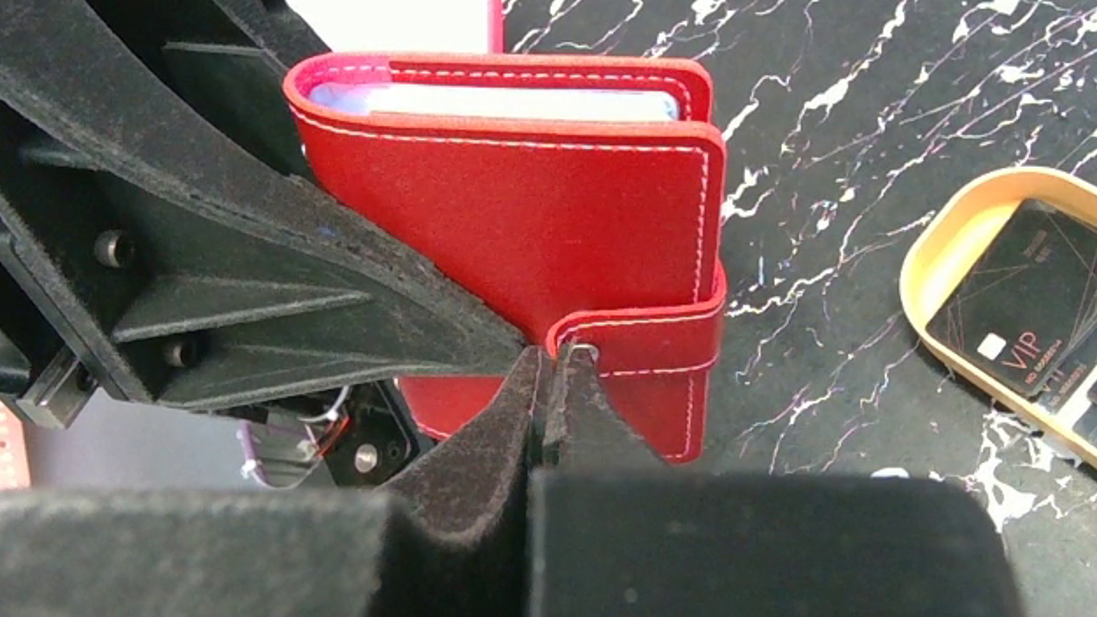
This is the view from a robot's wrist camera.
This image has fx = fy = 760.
Can you measure the dark card seen at <1022, 305> to the tan tray seen at <955, 239>?
47mm

How long is the dark card seen at <1022, 305> physically?
84mm

